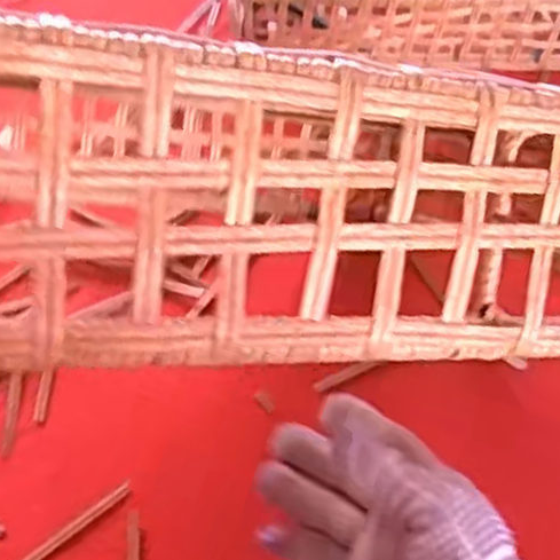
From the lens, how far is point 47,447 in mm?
925

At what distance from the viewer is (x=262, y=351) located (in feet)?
1.238

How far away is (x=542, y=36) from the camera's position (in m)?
1.262

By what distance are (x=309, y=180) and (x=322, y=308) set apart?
58mm

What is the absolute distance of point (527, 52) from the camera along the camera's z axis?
127.9 centimetres

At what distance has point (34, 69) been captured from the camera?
1.020 feet

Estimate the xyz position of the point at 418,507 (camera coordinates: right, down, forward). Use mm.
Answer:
(53, 88, 339)

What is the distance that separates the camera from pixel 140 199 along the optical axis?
1.110 feet

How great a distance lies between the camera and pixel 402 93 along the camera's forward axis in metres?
0.384

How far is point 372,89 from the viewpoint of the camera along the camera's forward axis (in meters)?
0.377

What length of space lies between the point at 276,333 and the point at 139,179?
9.3cm

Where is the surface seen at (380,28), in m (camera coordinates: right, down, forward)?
(0.142, -0.358, 1.229)

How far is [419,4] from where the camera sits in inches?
47.09

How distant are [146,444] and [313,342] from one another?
60.9cm

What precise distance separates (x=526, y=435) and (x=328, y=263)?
28.13 inches

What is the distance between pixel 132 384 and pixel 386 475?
26.00 inches

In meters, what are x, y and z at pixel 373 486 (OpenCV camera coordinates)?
(0.037, 0.082, 0.350)
